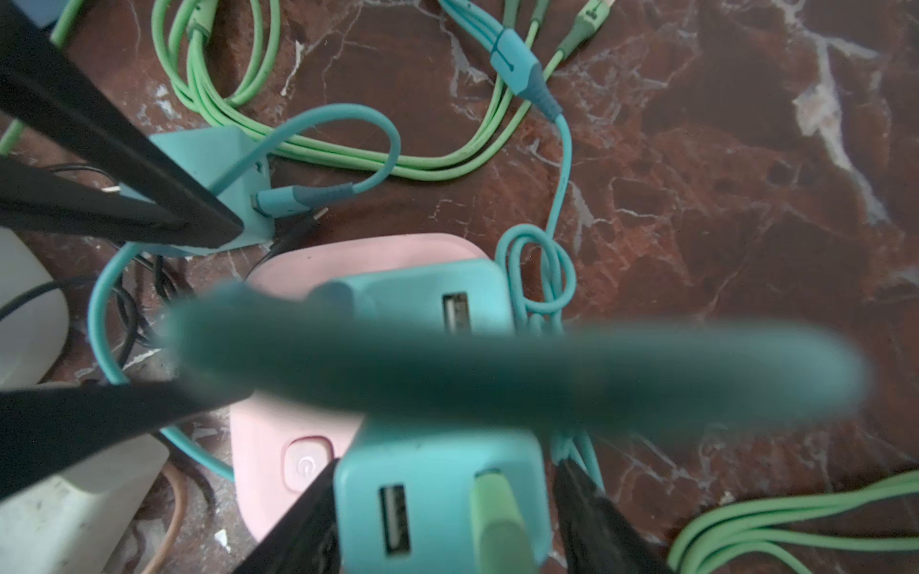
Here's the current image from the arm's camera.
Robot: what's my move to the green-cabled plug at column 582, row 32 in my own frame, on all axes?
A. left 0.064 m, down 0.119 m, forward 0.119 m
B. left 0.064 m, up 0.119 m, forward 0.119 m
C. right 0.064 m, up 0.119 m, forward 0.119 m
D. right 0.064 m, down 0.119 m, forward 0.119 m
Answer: C
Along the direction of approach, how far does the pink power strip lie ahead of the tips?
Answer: 0.014 m.
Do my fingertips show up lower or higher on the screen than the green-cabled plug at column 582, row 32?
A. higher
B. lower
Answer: B
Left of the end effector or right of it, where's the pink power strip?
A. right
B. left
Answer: B
